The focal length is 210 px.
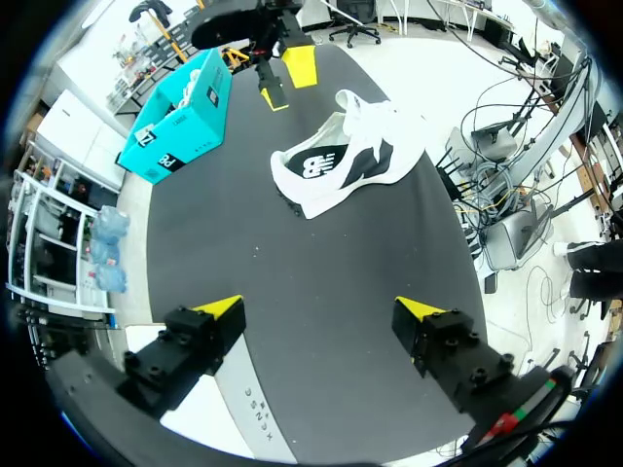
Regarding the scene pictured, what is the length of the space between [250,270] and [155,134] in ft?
1.263

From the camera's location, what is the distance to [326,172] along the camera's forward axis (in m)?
0.308

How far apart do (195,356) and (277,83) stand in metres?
0.280

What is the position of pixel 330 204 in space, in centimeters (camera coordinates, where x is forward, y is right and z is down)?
(33.5, 2.4, -4.0)

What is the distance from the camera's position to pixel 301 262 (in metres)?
0.326

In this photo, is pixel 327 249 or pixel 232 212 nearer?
pixel 327 249

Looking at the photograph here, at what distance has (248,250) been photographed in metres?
0.351

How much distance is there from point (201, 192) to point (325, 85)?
0.407 m

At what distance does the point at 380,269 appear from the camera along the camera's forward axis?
298mm

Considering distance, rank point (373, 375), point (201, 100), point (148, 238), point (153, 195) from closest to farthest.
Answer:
point (373, 375)
point (201, 100)
point (148, 238)
point (153, 195)

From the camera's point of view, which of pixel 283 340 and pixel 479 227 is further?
pixel 479 227

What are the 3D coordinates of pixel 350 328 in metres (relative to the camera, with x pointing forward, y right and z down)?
(0.283, 0.053, 0.151)

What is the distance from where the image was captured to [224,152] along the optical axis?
0.435m

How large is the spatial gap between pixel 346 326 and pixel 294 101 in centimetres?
49.7

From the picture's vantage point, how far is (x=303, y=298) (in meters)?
0.310

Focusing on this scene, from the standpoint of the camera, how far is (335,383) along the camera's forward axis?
261 millimetres

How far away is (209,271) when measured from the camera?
356 millimetres
